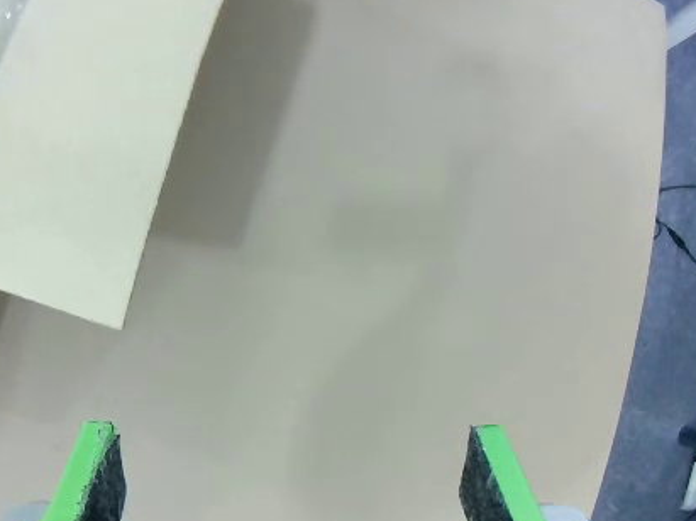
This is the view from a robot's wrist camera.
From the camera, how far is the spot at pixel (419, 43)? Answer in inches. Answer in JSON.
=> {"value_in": 17.3}
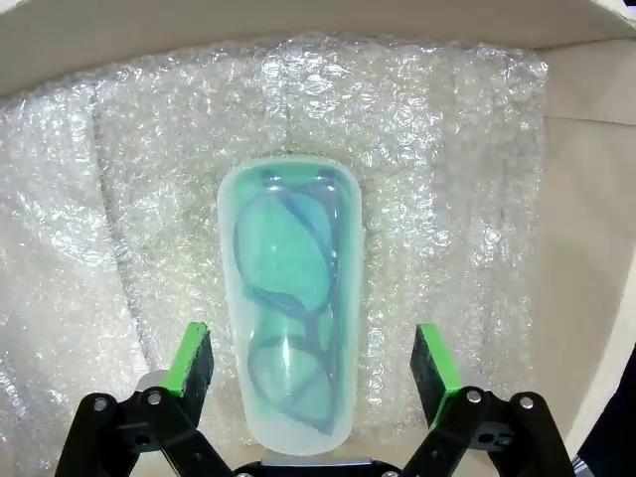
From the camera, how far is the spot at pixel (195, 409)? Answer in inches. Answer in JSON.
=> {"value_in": 4.1}
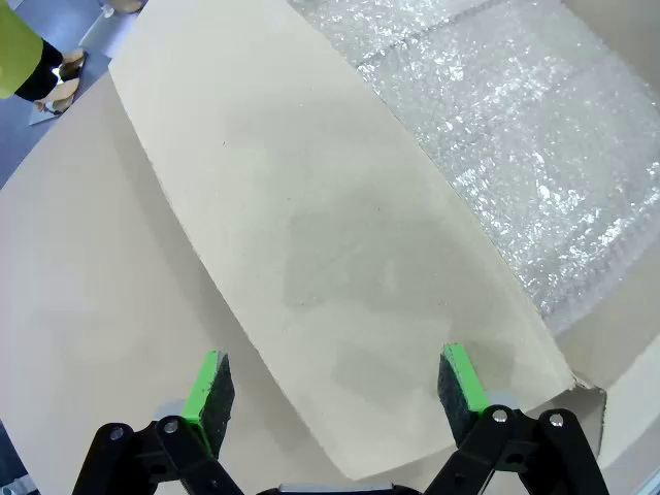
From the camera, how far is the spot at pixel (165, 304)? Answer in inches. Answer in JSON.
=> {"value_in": 10.0}
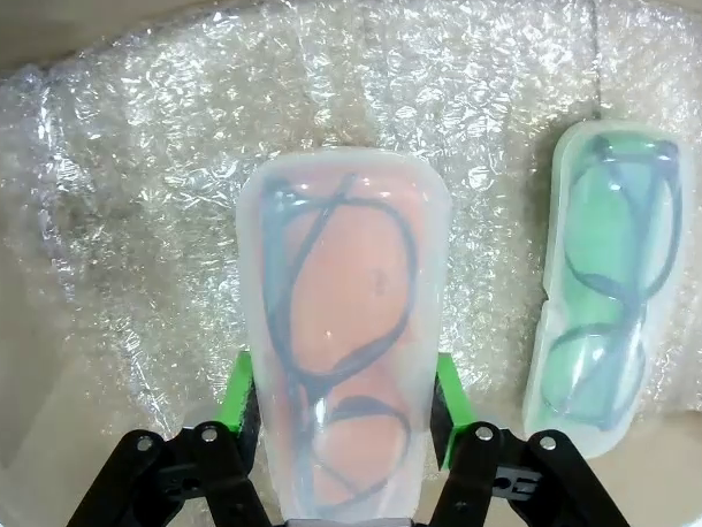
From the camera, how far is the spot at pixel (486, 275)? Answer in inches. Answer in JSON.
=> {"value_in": 6.4}
